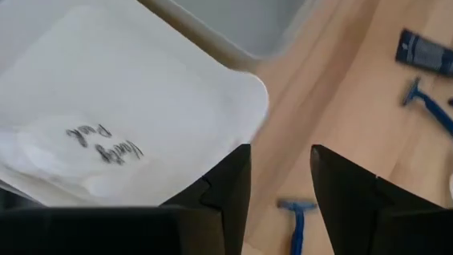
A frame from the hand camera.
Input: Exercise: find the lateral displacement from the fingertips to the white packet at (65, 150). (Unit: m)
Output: Close to 0.129 m to the left.
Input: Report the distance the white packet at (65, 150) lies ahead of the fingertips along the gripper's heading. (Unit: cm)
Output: 4.3 cm or so.
